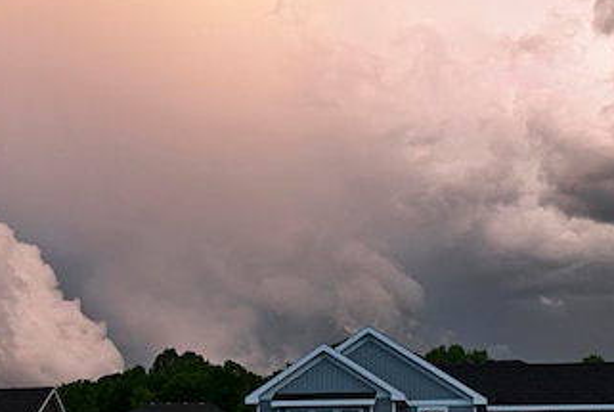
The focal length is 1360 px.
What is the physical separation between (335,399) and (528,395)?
400 inches

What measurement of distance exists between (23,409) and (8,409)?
0.70m

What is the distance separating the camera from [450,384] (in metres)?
46.8

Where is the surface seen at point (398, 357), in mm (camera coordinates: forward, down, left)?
(47121, 5230, -3173)

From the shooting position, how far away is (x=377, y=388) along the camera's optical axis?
148ft

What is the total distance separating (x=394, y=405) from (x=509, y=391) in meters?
8.34

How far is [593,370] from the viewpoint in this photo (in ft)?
176

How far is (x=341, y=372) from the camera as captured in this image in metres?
45.2

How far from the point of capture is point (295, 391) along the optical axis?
45.5 meters

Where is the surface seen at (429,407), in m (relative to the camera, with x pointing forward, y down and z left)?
(47.05, 6.94, -4.23)

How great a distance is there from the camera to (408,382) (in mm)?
47141

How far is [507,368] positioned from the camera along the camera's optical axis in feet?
179

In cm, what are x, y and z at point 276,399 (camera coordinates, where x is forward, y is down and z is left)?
(4560, 649, 103)

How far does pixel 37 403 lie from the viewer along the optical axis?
59.9 meters

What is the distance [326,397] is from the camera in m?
45.2
